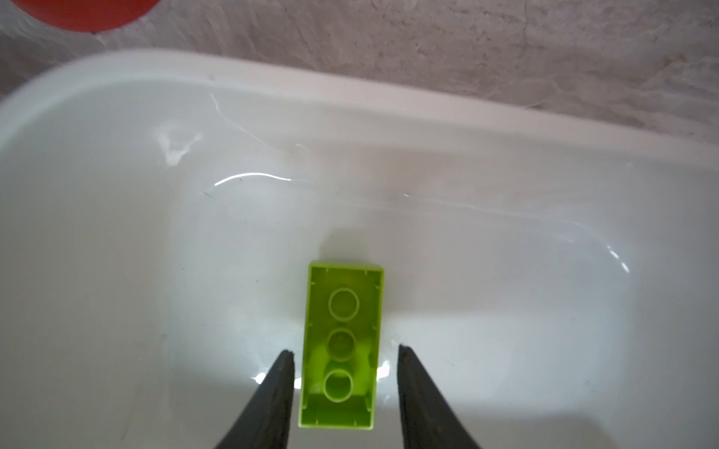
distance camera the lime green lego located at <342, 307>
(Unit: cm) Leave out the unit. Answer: 10.4
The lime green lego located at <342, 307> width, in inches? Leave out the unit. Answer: 1.2
